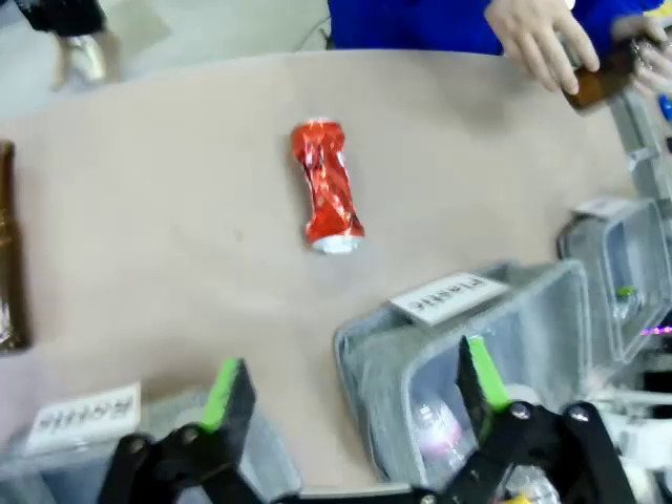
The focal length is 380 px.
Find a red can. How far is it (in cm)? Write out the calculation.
Pixel: (328, 186)
Opposite edges: (313, 119), (338, 253)
Size in pixels = sqrt((338 - 313)^2 + (253 - 119)^2) = 136 px
Physical size ≈ 13.1 cm
Distance from the camera = focal length * physical size / size in pixels = 380 * 13.1 / 136 = 36.6 cm
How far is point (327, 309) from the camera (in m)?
0.384
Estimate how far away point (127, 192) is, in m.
0.324
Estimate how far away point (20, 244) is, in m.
0.278
